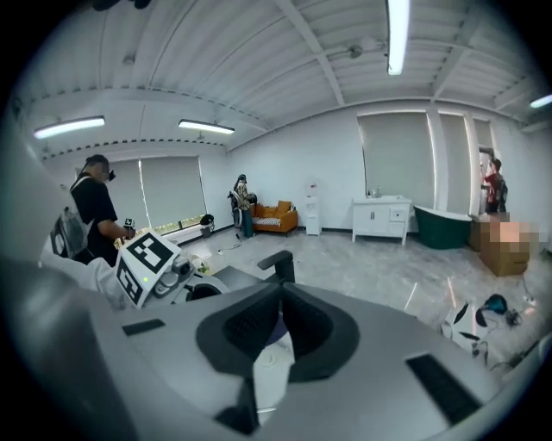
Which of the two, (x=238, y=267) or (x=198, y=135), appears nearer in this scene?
(x=238, y=267)

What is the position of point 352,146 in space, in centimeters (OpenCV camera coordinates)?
(141.9, -148.9, 224.8)

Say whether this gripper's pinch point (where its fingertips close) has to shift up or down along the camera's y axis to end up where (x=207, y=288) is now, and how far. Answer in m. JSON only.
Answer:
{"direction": "down", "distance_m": 0.059}

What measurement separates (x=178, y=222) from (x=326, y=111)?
15.500 ft

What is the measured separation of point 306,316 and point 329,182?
293.2 cm

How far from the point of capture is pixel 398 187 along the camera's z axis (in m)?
2.022

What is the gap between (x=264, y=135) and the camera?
3176 mm

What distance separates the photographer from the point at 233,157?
156.22 inches

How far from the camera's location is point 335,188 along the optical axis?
8.707ft

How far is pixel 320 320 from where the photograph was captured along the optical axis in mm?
71

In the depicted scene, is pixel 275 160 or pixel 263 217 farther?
pixel 263 217

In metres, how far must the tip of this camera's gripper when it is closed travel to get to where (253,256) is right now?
2.317

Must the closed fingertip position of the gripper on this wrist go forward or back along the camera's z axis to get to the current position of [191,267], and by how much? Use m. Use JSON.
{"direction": "forward", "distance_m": 0.071}

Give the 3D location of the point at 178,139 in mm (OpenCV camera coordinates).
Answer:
(-2680, -2091, 2493)

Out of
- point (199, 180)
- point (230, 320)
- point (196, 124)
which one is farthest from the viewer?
point (199, 180)

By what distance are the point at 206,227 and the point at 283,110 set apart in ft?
12.365

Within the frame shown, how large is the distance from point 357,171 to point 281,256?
2729 millimetres

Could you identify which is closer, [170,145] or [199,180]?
[170,145]

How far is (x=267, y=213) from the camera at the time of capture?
11.748 feet

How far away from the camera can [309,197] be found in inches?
107.78

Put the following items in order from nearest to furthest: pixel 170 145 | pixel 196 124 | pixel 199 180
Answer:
pixel 196 124 < pixel 170 145 < pixel 199 180

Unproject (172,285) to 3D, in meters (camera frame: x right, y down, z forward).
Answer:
(-0.151, 0.090, 0.136)

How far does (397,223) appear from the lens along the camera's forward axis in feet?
5.870

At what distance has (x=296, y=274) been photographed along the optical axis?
5.456 ft

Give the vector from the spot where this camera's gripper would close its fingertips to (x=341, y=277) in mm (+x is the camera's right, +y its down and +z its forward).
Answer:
(733, 660, 1344)

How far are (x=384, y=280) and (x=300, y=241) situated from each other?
1665 mm

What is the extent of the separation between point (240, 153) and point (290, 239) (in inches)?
123.08
